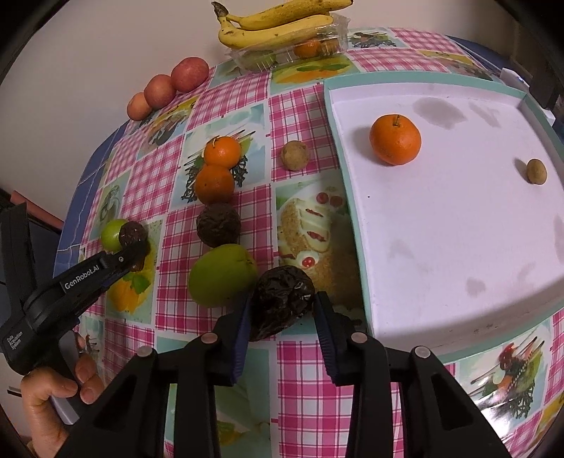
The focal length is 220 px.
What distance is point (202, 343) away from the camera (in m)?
0.072

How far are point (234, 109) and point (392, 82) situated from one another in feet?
0.621

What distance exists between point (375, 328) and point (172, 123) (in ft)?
1.247

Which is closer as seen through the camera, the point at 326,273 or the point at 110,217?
the point at 326,273

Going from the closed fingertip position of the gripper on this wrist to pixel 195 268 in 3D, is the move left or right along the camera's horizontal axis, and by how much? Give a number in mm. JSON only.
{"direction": "left", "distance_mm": 58}

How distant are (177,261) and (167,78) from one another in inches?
15.93

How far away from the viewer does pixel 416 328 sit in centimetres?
10.8

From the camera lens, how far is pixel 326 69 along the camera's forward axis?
0.682 ft

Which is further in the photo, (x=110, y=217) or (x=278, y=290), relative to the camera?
(x=110, y=217)

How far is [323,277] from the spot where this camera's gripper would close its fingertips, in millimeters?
33

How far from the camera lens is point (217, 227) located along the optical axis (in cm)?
15.2

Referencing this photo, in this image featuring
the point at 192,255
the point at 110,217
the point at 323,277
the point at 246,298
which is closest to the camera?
the point at 246,298

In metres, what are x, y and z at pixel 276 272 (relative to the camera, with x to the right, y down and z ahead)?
(-0.003, 0.017, 0.123)

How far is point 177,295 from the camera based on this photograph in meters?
0.176

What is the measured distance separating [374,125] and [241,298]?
14.4cm

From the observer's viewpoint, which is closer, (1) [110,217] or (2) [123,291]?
(2) [123,291]

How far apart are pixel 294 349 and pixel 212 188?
0.138m

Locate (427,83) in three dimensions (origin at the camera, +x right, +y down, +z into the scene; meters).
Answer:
(0.150, -0.162, 0.137)

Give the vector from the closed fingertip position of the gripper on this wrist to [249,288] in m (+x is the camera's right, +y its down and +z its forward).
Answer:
(-0.021, -0.007, 0.005)

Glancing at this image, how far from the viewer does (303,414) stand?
0.112 meters

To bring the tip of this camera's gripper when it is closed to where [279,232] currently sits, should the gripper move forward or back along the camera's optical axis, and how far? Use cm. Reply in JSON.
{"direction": "forward", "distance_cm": 3.4}

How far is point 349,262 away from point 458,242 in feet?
0.270

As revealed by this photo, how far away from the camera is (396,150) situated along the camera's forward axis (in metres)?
0.122

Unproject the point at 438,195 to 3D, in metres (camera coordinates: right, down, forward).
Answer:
(0.115, -0.034, 0.125)

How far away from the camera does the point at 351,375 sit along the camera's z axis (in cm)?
6.4

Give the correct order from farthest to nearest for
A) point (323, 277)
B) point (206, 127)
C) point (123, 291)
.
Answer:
point (206, 127)
point (123, 291)
point (323, 277)

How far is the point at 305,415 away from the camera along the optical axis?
11.1cm
